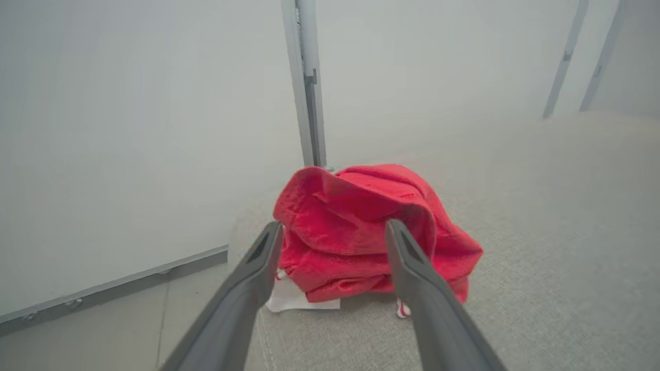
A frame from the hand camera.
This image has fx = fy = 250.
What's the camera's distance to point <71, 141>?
~48.6cm

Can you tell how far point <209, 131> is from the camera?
~58.7cm

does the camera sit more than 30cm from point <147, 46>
yes

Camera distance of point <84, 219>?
~55.9cm

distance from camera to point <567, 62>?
~91.8cm

